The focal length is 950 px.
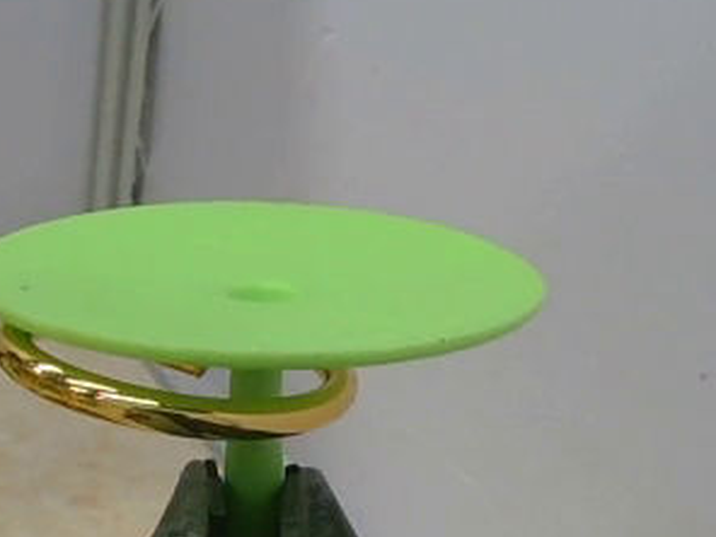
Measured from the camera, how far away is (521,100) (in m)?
0.402

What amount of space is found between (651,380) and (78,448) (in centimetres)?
34.6

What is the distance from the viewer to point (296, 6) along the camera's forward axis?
0.562 m

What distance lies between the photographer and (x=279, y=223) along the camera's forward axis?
146 millimetres

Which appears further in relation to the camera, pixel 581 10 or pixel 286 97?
pixel 286 97

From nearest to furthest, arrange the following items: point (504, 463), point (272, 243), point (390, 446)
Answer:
point (272, 243) → point (504, 463) → point (390, 446)

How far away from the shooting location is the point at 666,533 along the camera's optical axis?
1.087ft

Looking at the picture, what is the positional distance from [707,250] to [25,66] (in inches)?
22.23

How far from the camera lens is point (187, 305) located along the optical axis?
11.0 cm

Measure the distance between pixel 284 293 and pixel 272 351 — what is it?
0.019m

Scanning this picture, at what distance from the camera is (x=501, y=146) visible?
0.411m

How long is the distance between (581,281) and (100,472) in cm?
30.3

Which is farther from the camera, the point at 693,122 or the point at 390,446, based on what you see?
the point at 390,446

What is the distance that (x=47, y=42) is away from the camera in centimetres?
72.5

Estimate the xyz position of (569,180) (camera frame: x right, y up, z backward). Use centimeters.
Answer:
(8.1, 3.3, -37.6)

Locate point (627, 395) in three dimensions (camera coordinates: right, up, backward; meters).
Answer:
(0.098, -0.047, -0.350)

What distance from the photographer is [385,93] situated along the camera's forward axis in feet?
1.590

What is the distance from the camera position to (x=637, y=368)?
0.346 meters

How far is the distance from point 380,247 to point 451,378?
12.18 inches

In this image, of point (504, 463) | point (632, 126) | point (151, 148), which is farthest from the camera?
point (151, 148)

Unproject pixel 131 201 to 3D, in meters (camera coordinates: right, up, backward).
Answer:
(-0.187, 0.054, -0.778)

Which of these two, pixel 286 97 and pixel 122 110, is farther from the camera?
pixel 122 110
